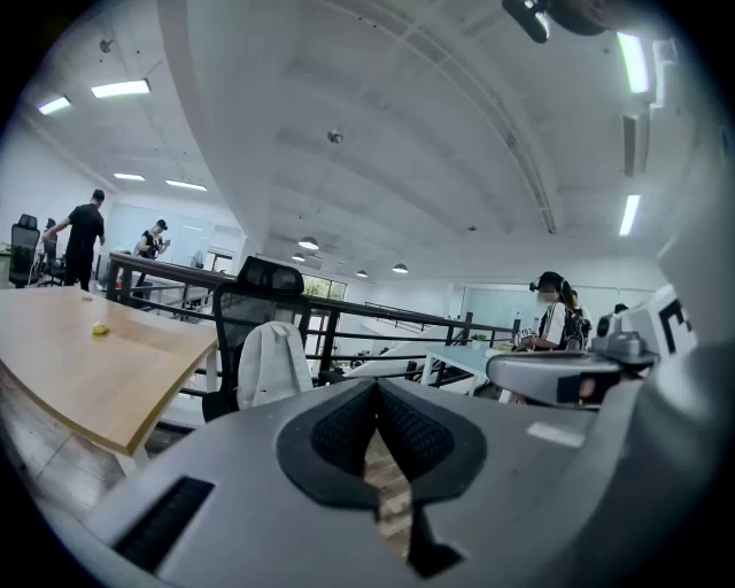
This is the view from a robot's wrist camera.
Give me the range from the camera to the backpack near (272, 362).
roughly 0.609 m

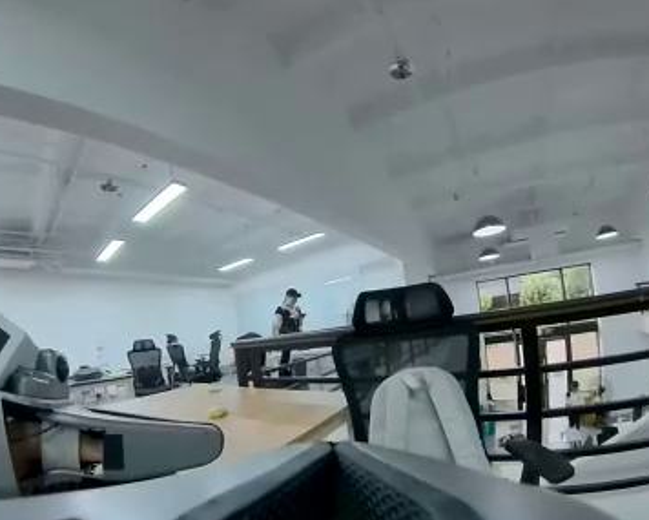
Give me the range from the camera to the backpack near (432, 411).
roughly 0.649 m

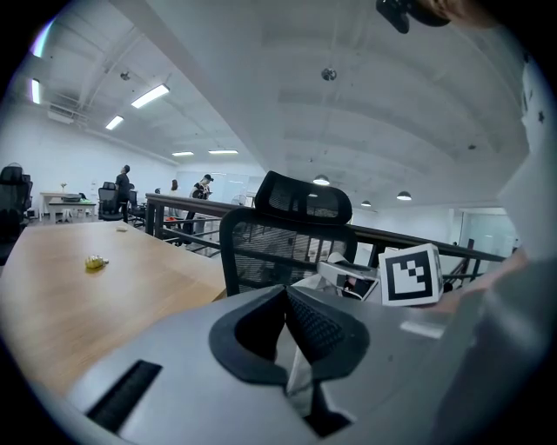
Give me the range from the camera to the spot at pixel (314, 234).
roughly 0.467 m

